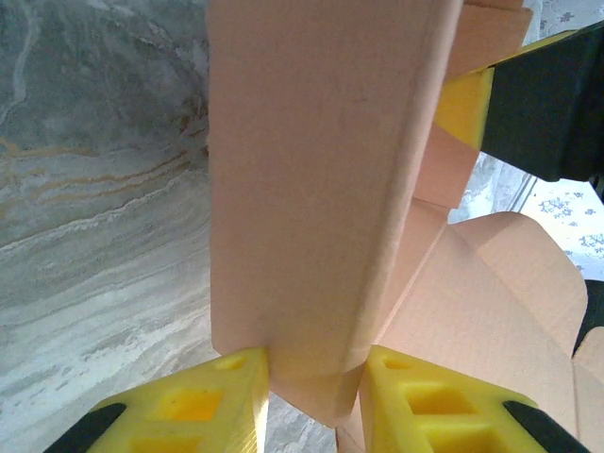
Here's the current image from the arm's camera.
estimated depth of the spot at pixel <553, 103> ... 5.7 inches.
excess range of the spot at pixel <171, 173> relative to the spot at pixel <403, 381> ... 1.7 inches.
the spot at pixel <374, 405> z distance from camera ... 2.8 inches.
Distance (the spot at pixel <553, 103>, the spot at pixel <216, 326>) ... 6.0 inches.
